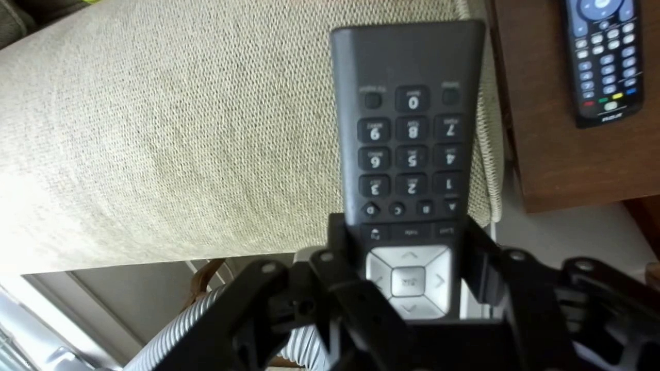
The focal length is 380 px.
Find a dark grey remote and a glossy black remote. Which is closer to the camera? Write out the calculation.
Dark grey remote: pixel (406, 66), depth: about 11.9 cm
Glossy black remote: pixel (601, 21), depth: about 27.4 cm
Compare the depths: 11.9 < 27.4
Answer: dark grey remote
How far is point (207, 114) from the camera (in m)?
0.278
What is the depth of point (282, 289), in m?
0.114
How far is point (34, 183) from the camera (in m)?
0.365
